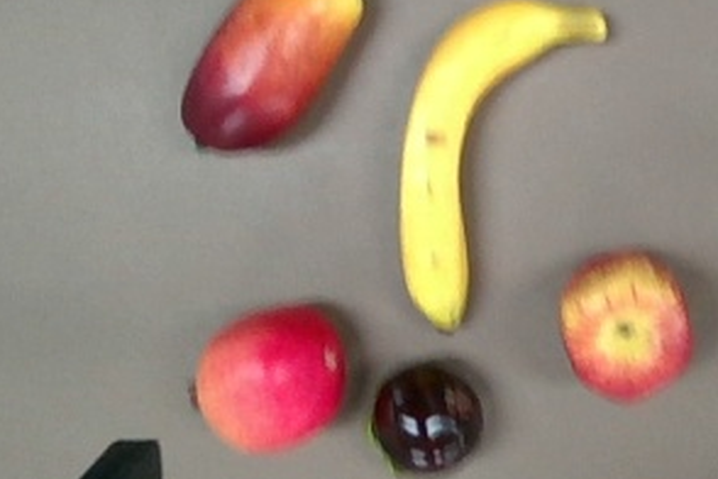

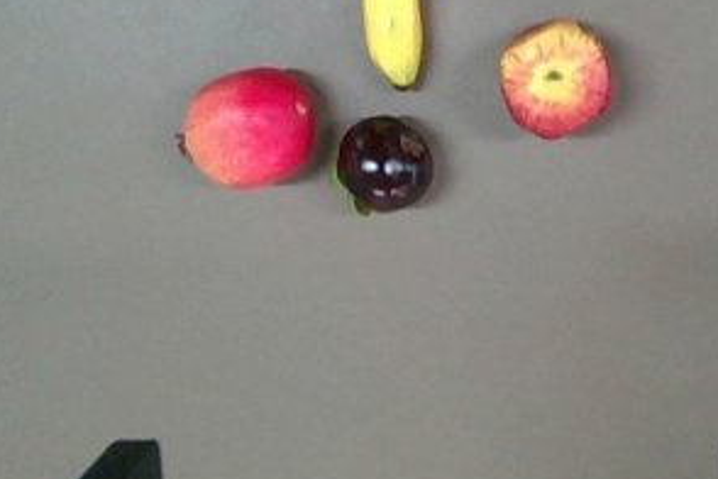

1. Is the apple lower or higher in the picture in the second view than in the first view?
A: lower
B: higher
B: higher
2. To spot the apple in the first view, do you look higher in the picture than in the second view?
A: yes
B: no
B: no
